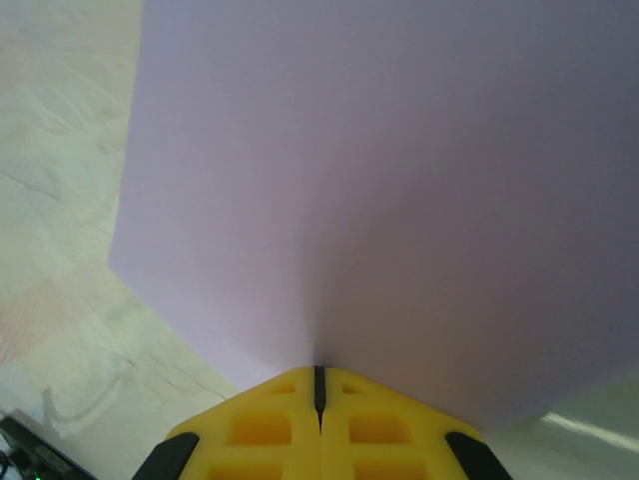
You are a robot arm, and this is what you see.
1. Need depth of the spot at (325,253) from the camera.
about 78 mm
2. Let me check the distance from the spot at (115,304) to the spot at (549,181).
about 136 mm
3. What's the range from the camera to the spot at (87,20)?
about 84 mm
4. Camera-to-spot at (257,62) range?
about 67 mm
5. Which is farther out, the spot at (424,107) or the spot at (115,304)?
the spot at (115,304)
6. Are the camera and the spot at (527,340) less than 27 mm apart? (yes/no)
no
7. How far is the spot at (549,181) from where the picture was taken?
about 52 mm
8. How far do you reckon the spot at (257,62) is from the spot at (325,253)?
about 37 mm
